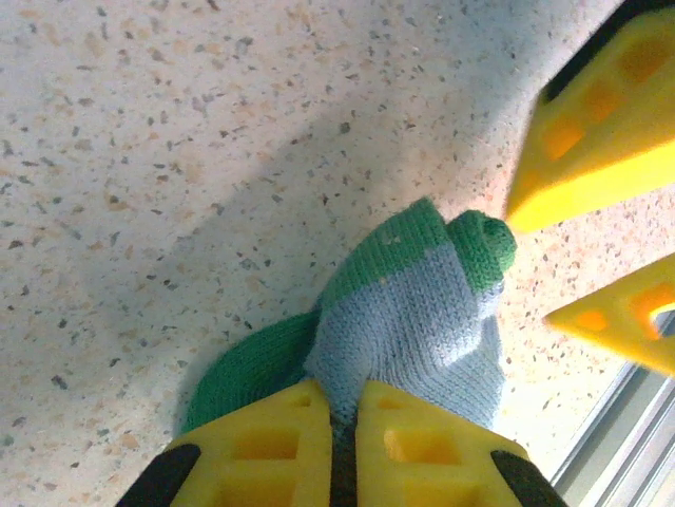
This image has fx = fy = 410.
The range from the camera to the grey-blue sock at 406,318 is 9 centimetres.
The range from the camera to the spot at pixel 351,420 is 8 centimetres.
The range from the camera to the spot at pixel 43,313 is 10 centimetres.
